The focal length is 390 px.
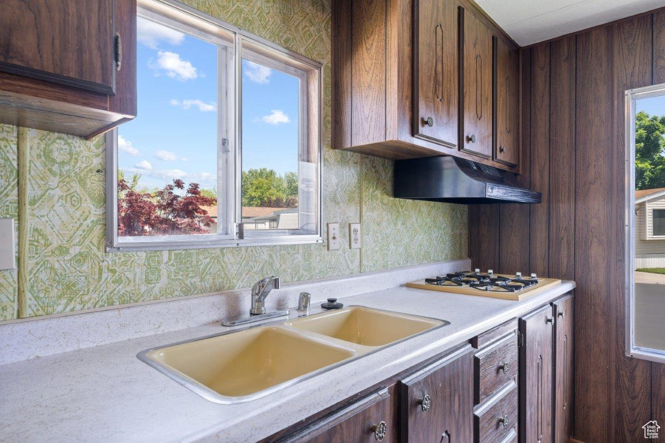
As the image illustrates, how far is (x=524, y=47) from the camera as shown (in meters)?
2.41

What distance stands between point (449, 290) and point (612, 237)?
3.42 feet

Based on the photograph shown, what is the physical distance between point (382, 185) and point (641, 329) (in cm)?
162

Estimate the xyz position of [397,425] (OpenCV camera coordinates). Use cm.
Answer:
(16, 51, 97)

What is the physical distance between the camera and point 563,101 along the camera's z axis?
2.29 meters

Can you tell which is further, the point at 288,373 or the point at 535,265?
the point at 535,265

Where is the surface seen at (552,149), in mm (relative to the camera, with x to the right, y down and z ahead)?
(1311, -427, 2324)

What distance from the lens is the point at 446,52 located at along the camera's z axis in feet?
5.61

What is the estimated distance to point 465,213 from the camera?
2.64 metres

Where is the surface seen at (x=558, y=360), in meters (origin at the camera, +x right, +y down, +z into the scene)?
(1.15, 0.71, 1.99)

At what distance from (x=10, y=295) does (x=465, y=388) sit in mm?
1253

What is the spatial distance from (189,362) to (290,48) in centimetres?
120

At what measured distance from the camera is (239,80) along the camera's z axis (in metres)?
1.40

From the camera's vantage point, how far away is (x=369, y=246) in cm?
185

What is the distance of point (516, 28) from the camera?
2.16 metres

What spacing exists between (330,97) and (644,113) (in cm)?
173

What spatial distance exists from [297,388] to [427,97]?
1.27 metres

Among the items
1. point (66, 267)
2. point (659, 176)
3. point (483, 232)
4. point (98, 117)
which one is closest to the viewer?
point (98, 117)

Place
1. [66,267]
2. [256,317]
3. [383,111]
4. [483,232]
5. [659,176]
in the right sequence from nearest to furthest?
1. [66,267]
2. [256,317]
3. [383,111]
4. [659,176]
5. [483,232]

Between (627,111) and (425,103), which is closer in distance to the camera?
(425,103)

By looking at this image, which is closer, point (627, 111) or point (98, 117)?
point (98, 117)

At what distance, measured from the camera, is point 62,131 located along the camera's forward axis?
95 centimetres

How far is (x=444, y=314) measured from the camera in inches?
53.9
